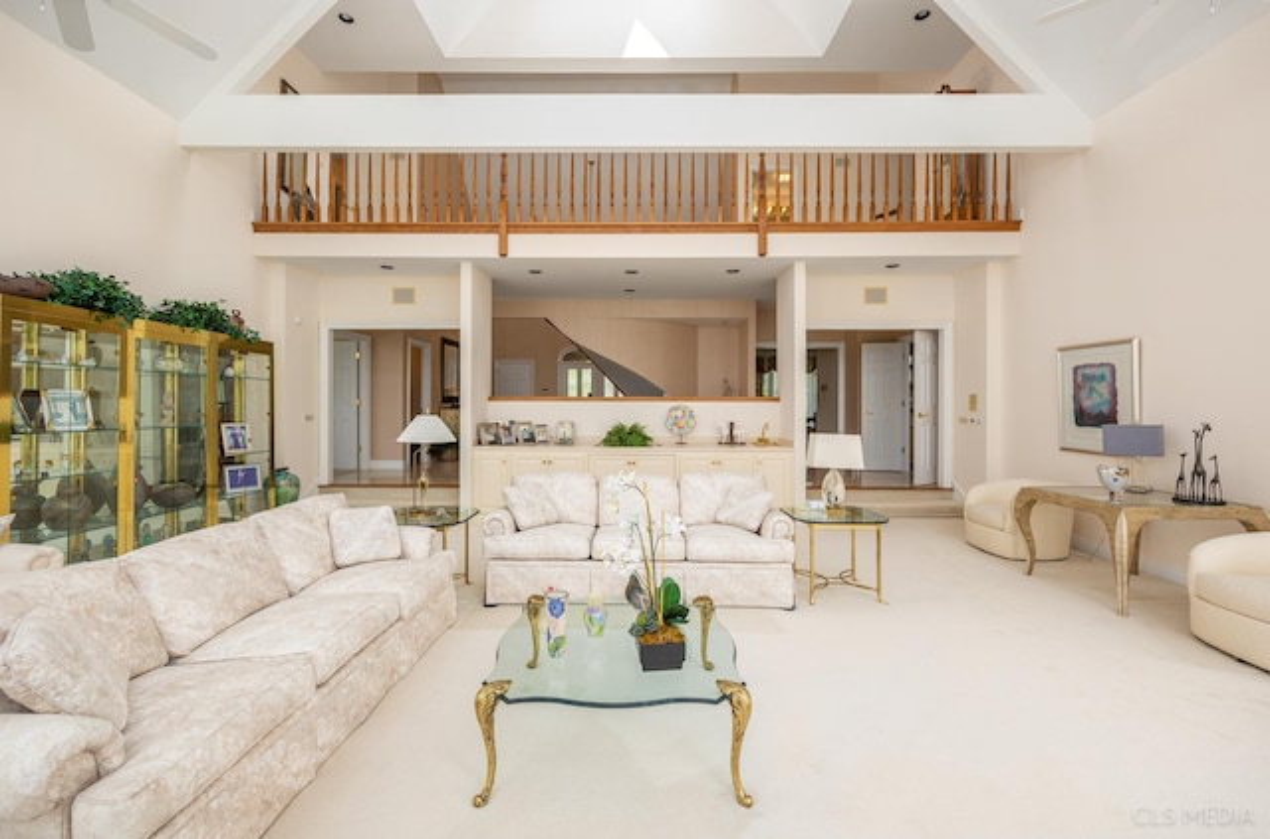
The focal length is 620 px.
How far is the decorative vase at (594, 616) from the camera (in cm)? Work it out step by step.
Opposite edges: (594, 596), (592, 638)
Real size ≈ 17.5 cm
Size in the image = √((594 − 592)² + (638 − 596)²) = 42 px
Depth = focal length × real size ÷ size in the image = 620 × 17.5 ÷ 42 = 258.3 cm
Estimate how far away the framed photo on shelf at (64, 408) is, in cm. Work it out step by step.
Opposite edges: (43, 410), (92, 410)
Real size ≈ 30.1 cm
Size in the image = 92 − 43 = 49 px
Depth = focal length × real size ÷ size in the image = 620 × 30.1 ÷ 49 = 380.9 cm
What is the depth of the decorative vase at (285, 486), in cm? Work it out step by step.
Opposite edges: (286, 467), (286, 504)
Real size ≈ 36.6 cm
Size in the image = 504 − 467 = 37 px
Depth = focal length × real size ÷ size in the image = 620 × 36.6 ÷ 37 = 613.3 cm
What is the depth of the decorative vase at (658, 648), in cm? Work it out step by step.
Opposite edges: (637, 648), (686, 648)
Real size ≈ 17.7 cm
Size in the image = 686 − 637 = 49 px
Depth = focal length × real size ÷ size in the image = 620 × 17.7 ÷ 49 = 224.0 cm
